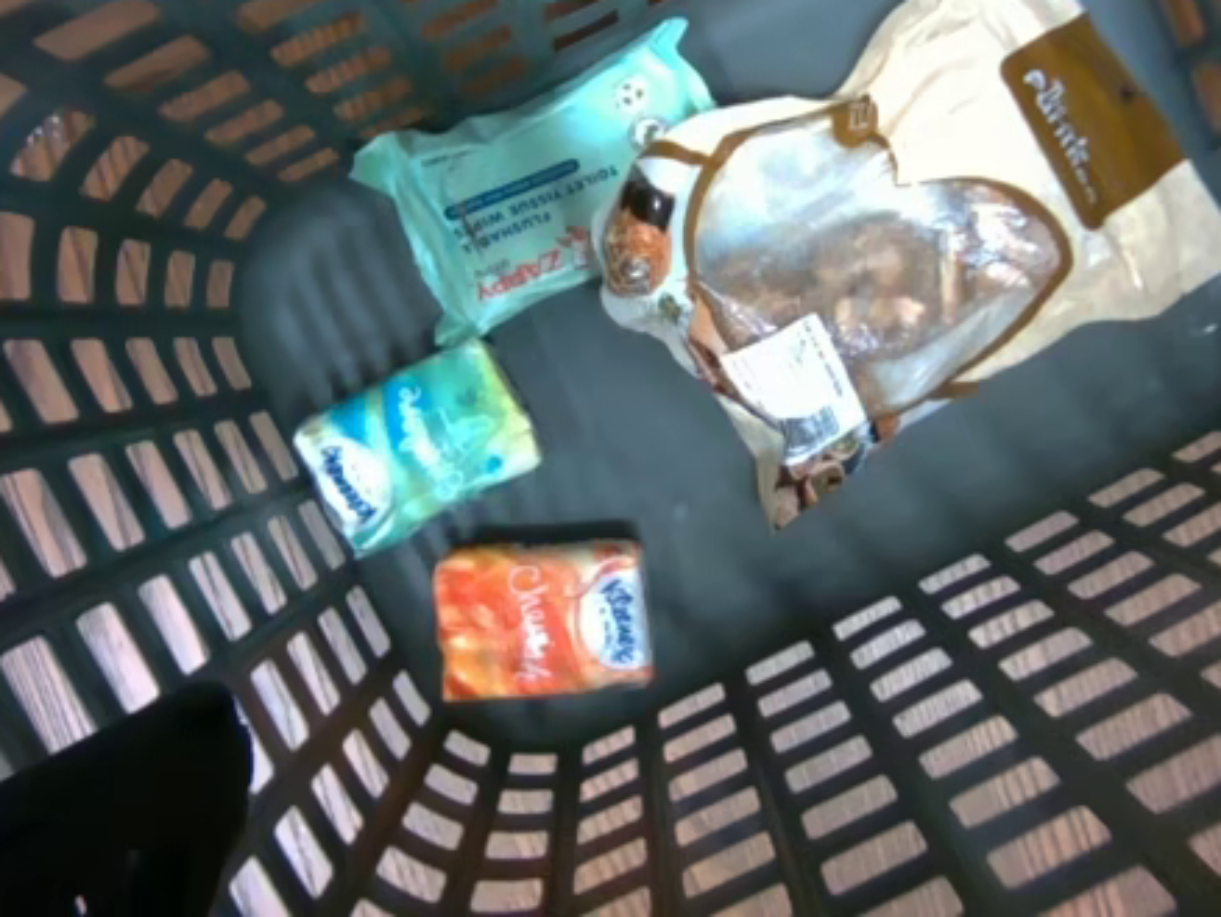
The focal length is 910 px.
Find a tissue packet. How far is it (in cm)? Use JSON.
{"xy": [425, 441], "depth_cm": 31.2}
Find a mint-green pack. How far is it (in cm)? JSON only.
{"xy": [505, 182], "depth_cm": 31.1}
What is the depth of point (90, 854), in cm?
6.8
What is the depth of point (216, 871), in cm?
8.6
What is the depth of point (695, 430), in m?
0.350
